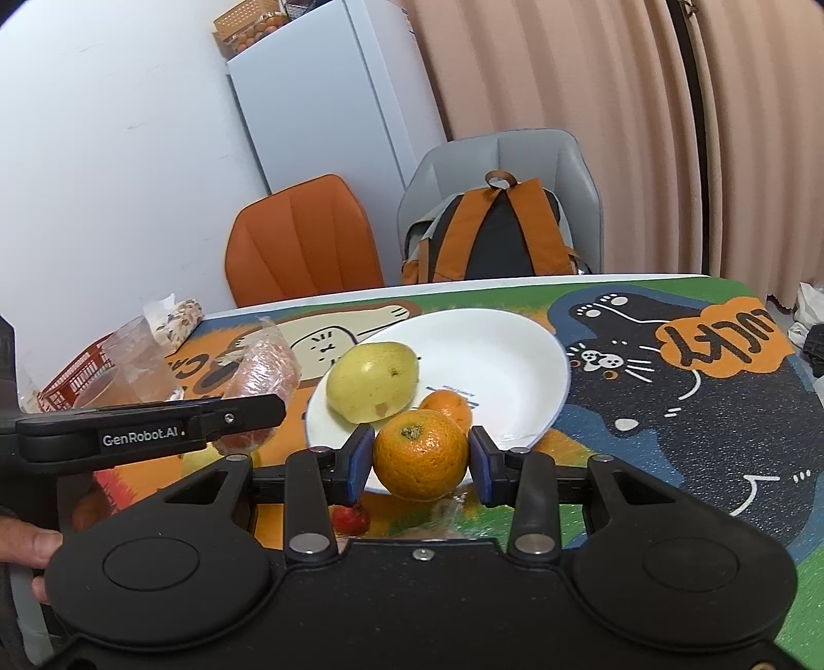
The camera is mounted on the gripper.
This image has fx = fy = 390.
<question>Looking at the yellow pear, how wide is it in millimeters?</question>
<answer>Approximately 74mm.</answer>
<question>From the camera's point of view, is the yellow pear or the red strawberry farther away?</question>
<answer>The yellow pear is the farther one.</answer>
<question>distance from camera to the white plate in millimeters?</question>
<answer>It's roughly 333mm from the lens.</answer>
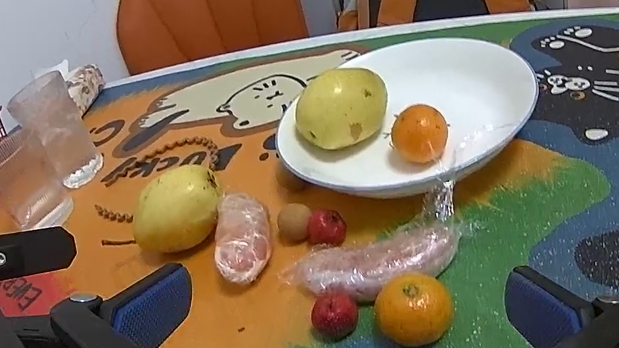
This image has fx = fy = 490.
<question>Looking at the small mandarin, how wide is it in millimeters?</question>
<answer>Approximately 40mm.</answer>
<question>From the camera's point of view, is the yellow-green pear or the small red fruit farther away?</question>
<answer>The yellow-green pear is the farther one.</answer>
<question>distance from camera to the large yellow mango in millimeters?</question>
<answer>It's roughly 335mm from the lens.</answer>
